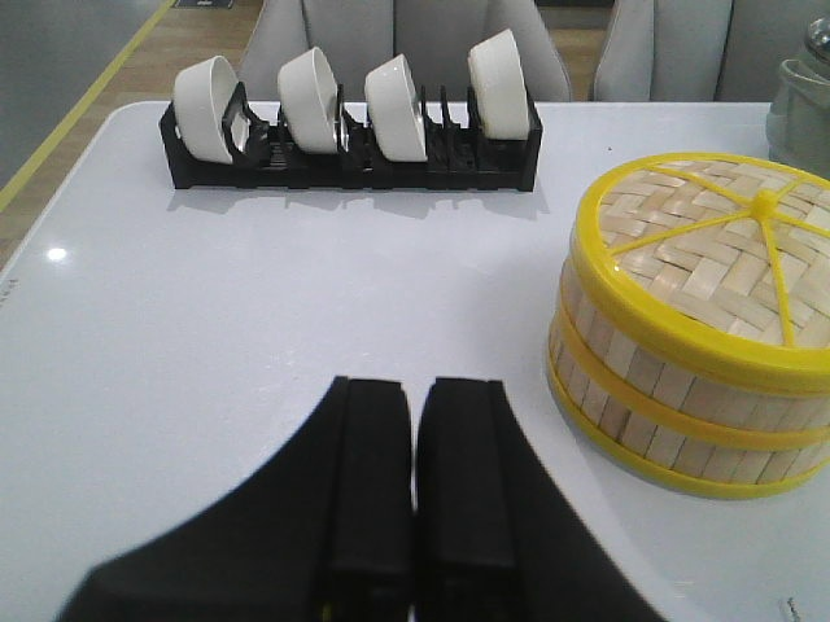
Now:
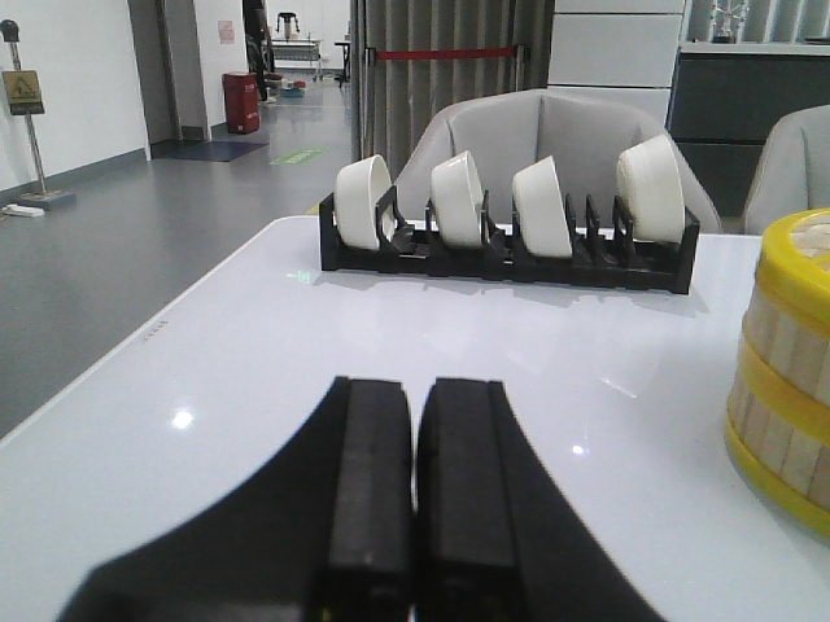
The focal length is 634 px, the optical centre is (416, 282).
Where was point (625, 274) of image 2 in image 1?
[476, 175]
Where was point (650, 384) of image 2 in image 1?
[491, 307]
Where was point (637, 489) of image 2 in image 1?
hidden
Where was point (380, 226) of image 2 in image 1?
[230, 138]
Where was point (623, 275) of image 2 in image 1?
[474, 177]
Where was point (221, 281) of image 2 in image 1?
[65, 214]
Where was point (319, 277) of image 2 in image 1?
[173, 199]
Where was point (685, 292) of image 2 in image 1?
[530, 189]
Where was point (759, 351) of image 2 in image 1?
[569, 313]
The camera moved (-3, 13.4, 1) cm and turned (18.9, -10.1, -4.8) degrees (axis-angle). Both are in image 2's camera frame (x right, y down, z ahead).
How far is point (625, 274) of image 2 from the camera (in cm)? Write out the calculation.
Match in image 1: (476, 175)
Lens distortion: small
With the camera's turn undone = (476, 175) rotated by (-18.9, 10.1, 4.8) degrees = (593, 397)
Disparity in y = 397 - 274 = 123 px
Pixels from centre = 397 - 282 = 115 px
Depth = (focal length × move down - pixels from centre × move ahead) / disparity = (634 × 13.4 - 115 × 1) / 123 = (8495.6 - 115) / 123 = 8380.6 / 123 = 68.1 cm
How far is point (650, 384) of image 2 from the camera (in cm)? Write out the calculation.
Match in image 1: (491, 307)
Lens distortion: small
With the camera's turn undone = (491, 307) rotated by (-18.9, 10.1, 4.8) degrees = (607, 545)
Disparity in y = 545 - 384 = 161 px
Pixels from centre = 545 - 282 = 263 px
Depth = (focal length × move down - pixels from centre × move ahead) / disparity = (634 × 13.4 - 263 × 1) / 161 = (8495.6 - 263) / 161 = 8232.6 / 161 = 51.1 cm
